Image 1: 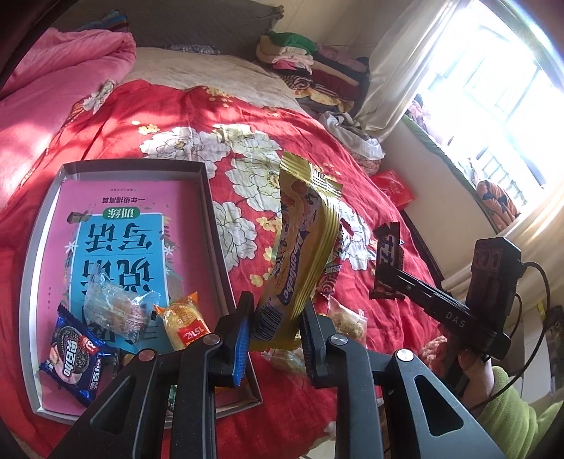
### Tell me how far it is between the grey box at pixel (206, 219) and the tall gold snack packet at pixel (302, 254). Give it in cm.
Approx. 19.3 centimeters.

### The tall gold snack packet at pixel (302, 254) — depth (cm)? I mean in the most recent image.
Approx. 9.5 centimeters.

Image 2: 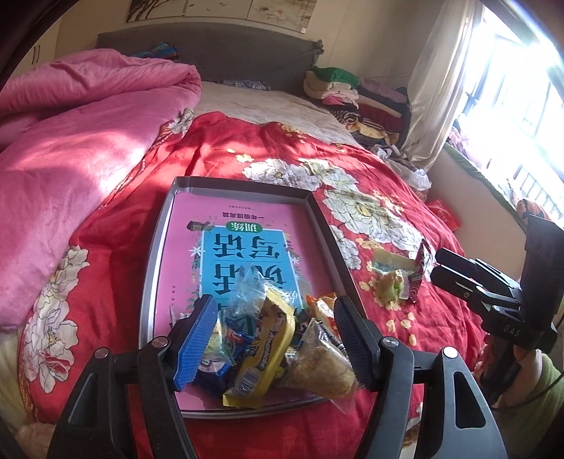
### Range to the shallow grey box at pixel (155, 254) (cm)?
Approx. 21.2 centimeters.

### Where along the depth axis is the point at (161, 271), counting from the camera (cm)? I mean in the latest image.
Approx. 22.0 centimeters.

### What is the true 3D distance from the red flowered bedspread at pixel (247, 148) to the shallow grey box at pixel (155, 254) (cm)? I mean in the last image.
Approx. 36.6 centimeters.

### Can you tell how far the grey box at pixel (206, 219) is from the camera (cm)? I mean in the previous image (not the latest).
Approx. 25.8 centimeters.

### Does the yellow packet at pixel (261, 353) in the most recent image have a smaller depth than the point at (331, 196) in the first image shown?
No.

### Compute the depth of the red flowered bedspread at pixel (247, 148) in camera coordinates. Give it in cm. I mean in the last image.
Approx. 48.4 centimeters.

